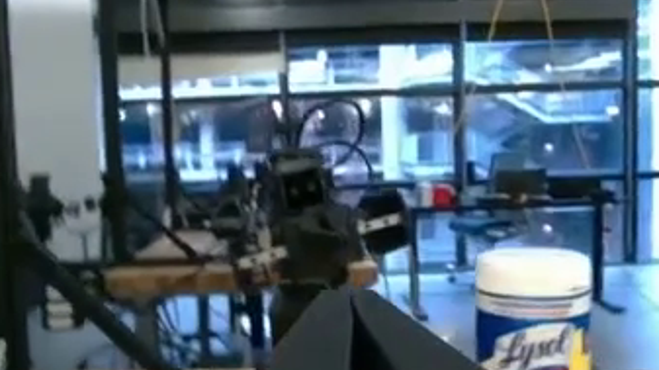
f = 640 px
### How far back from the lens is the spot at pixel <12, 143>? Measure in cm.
About 74.1 centimetres.

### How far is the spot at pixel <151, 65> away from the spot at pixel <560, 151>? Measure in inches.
I'd say 117.0 inches.

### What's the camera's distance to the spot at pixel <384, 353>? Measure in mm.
Close to 82 millimetres.

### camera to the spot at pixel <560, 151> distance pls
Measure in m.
Depth: 4.808 metres.

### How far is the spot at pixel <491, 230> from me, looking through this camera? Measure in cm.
About 432.6 centimetres from the camera.

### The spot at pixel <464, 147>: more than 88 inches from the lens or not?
Yep

